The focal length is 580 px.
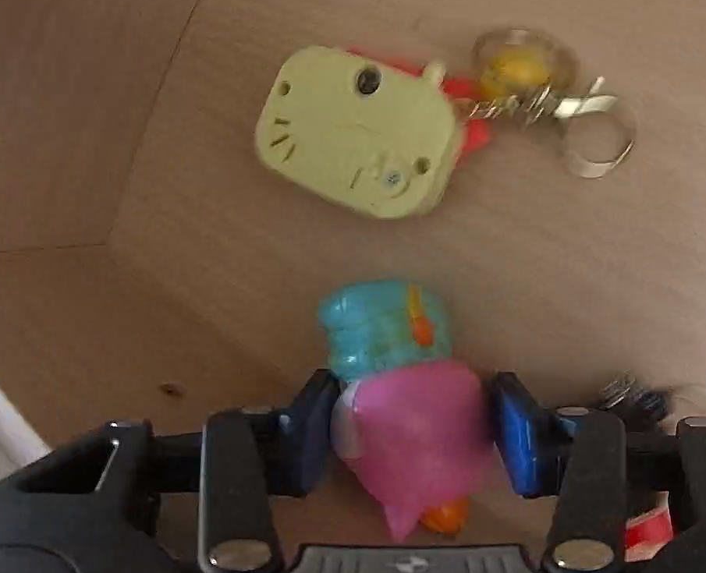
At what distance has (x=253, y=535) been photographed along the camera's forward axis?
0.209ft

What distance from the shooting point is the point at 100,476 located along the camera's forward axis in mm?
80

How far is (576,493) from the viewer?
7.1cm

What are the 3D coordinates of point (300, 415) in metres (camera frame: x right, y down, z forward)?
(-0.010, 0.025, 0.109)

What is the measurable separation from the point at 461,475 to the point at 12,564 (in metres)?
0.091

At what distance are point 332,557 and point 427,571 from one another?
10 millimetres

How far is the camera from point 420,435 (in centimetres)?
11.6

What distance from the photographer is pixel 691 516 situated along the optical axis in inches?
2.41

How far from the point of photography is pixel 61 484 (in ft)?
0.244

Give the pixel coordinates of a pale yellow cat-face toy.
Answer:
[356,134]

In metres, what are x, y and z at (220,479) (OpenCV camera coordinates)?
(-0.019, 0.027, 0.077)

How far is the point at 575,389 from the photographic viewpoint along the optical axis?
0.450 feet

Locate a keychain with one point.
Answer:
[531,72]

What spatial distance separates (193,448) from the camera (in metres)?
0.091
